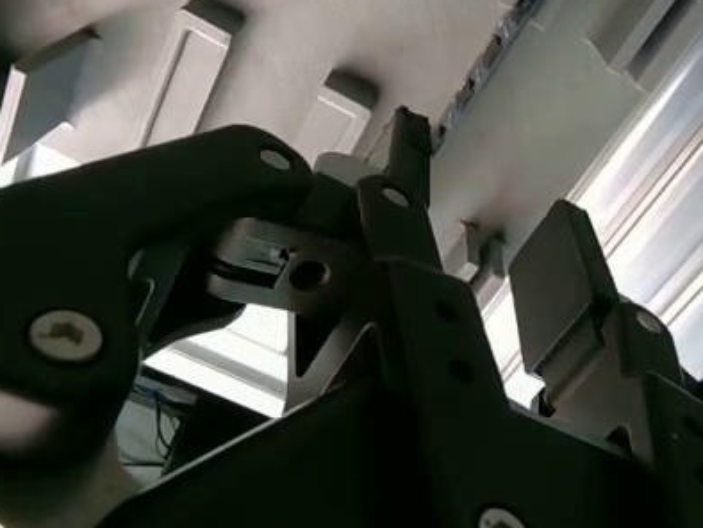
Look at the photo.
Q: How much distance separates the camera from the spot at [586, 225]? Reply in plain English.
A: Roughly 14.7 cm.
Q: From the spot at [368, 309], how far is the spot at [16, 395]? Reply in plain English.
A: That's roughly 4.5 cm.
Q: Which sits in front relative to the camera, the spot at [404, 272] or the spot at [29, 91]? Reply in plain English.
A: The spot at [404, 272], I think.
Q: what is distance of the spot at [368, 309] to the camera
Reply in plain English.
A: Approximately 9.7 cm.
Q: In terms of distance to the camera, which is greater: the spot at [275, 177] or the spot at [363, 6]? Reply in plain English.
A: The farther one is the spot at [363, 6].
